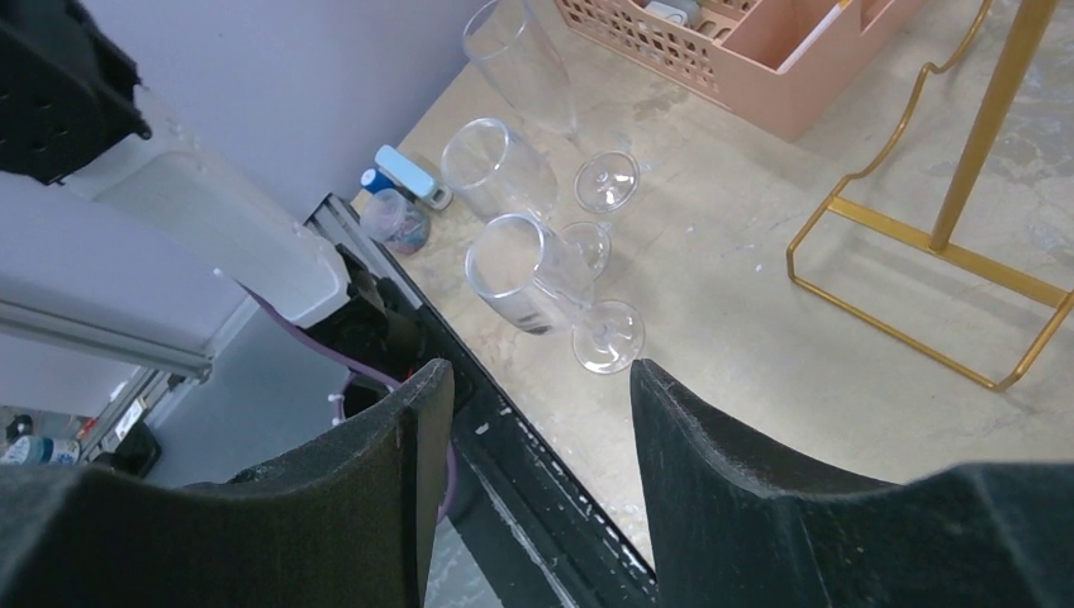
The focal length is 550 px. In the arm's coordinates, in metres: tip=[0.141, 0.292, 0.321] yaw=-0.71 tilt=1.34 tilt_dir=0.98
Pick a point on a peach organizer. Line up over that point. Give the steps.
Peach organizer: at (725, 62)
Going straight down, the gripper lands at: (742, 485)
Gap right in the picture ≈ 0.045 m (measured parallel to the ground, though from here the point appears left of the landing spot)
Gap up in the picture ≈ 0.319 m
Picture right, in the arm's axes = (cos(yaw), sin(yaw)) = (cos(-0.71), sin(-0.71)) = (0.758, -0.652)
Picture up, in the arm's axes = (-sin(yaw), cos(yaw)) = (0.652, 0.758)
Move = gap right * picture right + gap up * picture up = 0.045 * (0.758, -0.652) + 0.319 * (0.652, 0.758) = (0.242, 0.212) m
Goal = tip + move = (0.141, 0.292) + (0.242, 0.212) = (0.383, 0.504) m
Distance to move = sqrt(0.242^2 + 0.212^2) = 0.322 m
Lined up already (within 0.02 m)? 0.322 >= 0.02, so no
